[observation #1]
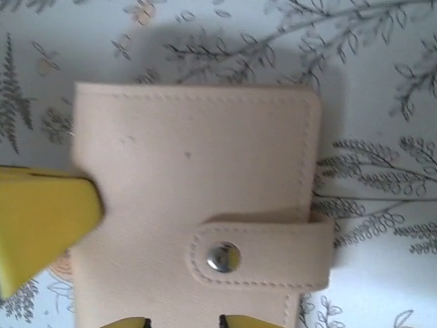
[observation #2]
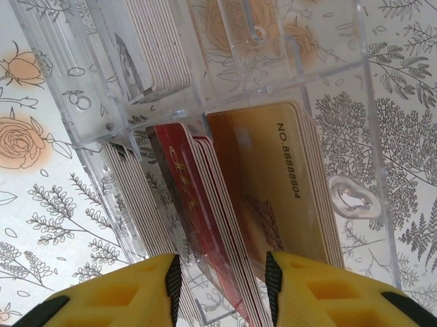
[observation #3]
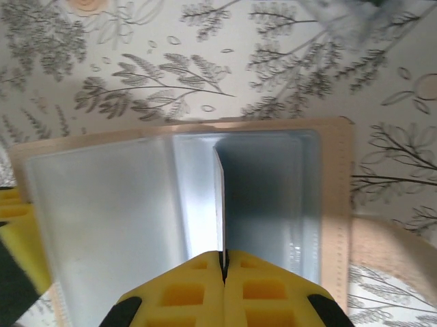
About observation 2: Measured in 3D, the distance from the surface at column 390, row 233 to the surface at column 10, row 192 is 28.0 centimetres.
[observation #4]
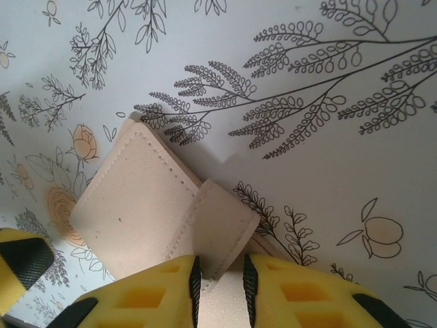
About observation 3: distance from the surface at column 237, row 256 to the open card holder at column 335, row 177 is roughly 5.4 centimetres
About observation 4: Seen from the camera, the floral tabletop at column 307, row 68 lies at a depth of 7.1 centimetres.
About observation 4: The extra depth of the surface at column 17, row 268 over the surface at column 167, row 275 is 5.7 centimetres.
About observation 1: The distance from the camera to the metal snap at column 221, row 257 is 12.1 centimetres.
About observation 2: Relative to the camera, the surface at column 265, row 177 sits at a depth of 9.4 centimetres.
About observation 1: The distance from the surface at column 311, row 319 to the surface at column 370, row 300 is 2.2 centimetres.
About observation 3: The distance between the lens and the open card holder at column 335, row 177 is 10.9 centimetres.
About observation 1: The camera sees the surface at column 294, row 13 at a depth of 12.7 centimetres.
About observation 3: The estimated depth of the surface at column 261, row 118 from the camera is 11.8 centimetres.
